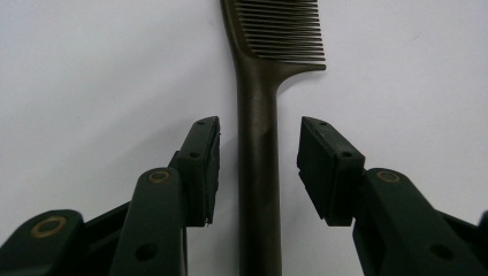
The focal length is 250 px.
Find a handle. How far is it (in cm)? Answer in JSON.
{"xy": [259, 238], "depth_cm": 10.7}
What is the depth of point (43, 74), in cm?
12.2
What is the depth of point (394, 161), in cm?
13.1
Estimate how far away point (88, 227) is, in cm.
6.2
